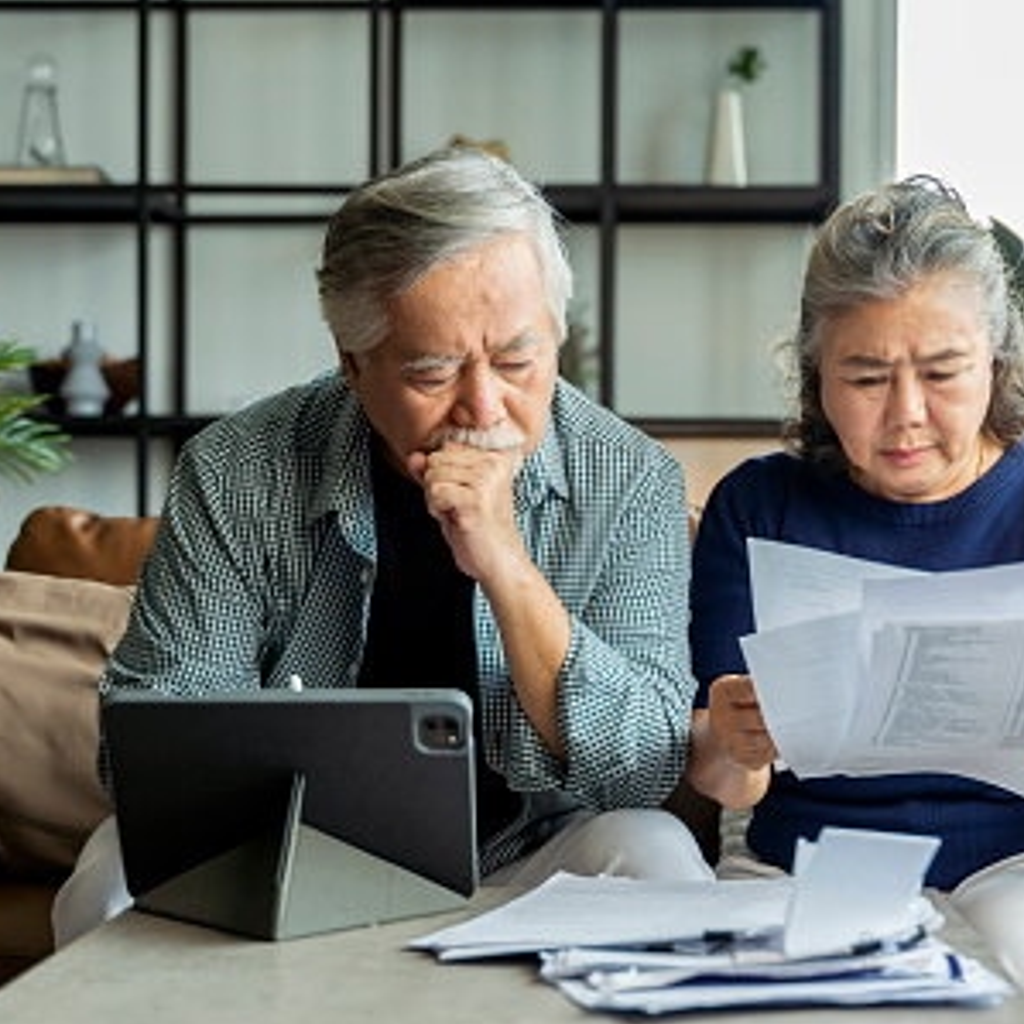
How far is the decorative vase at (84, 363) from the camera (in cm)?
434.8
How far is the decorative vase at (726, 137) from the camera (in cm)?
437.5
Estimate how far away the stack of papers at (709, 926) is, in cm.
102.7
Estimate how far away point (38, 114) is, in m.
4.453
